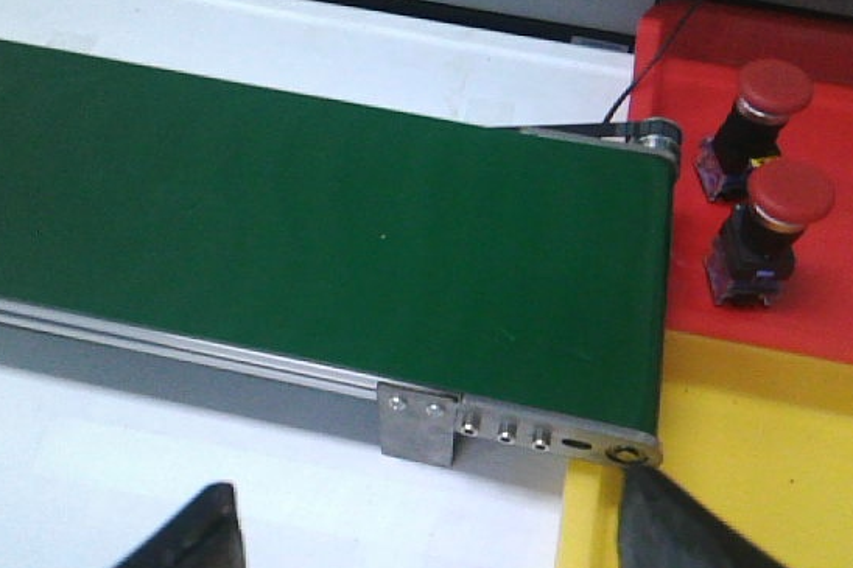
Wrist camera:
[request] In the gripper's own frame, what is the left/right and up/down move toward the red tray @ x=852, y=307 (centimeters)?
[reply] right: 22 centimeters; down: 6 centimeters
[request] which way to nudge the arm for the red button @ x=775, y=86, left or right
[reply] right
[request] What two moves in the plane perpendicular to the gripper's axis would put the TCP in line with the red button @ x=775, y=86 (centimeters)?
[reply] right: 17 centimeters; up: 5 centimeters
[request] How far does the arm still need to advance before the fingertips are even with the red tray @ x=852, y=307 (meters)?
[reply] about 0.29 meters
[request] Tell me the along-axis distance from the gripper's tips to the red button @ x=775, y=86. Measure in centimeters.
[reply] about 31 centimeters
